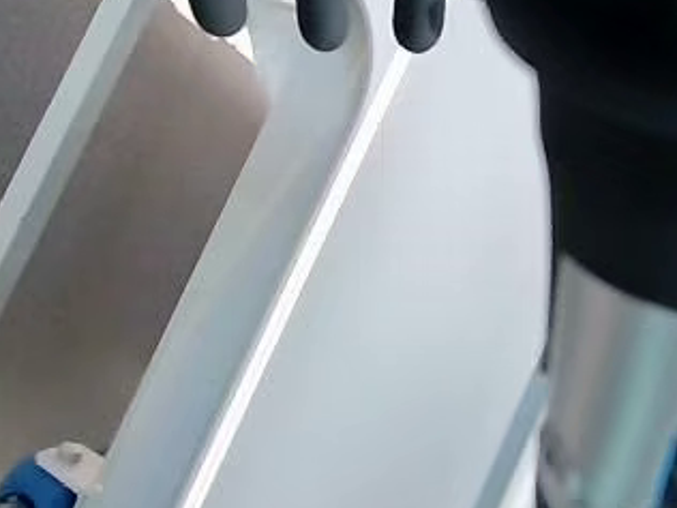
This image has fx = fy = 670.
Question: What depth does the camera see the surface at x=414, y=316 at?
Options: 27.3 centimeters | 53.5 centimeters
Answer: 27.3 centimeters

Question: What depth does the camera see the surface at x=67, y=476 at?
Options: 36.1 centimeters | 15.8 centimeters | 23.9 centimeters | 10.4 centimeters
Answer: 36.1 centimeters

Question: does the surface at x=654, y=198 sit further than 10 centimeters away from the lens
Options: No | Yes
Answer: No

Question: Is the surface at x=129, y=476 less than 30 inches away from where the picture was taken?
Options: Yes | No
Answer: Yes

